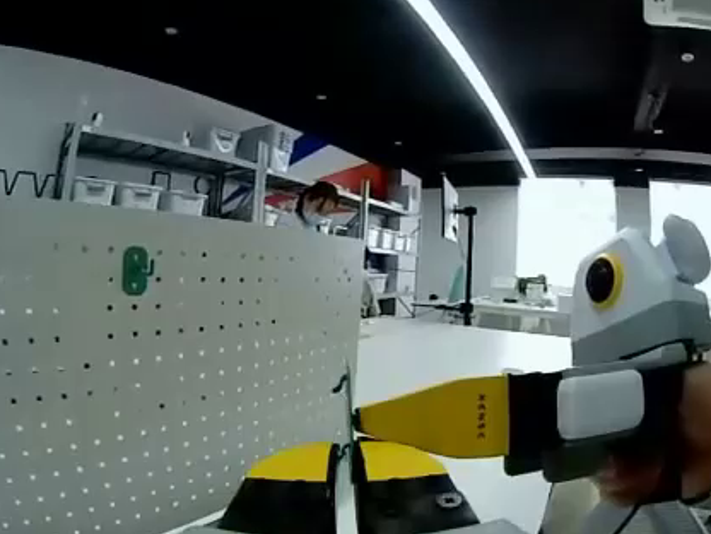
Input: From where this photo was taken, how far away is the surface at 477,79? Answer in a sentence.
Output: Measured from the camera, the surface at 477,79 is 2536 millimeters away.
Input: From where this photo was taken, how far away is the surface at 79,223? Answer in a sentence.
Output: Measured from the camera, the surface at 79,223 is 234 millimeters away.
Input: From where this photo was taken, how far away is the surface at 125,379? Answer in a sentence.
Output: Measured from the camera, the surface at 125,379 is 274 millimeters away.
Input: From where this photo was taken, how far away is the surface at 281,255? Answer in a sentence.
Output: Measured from the camera, the surface at 281,255 is 436 millimeters away.
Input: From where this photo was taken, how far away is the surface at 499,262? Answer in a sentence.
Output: Measured from the camera, the surface at 499,262 is 5514 millimeters away.
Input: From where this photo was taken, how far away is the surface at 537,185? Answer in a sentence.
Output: Measured from the camera, the surface at 537,185 is 5380 millimeters away.
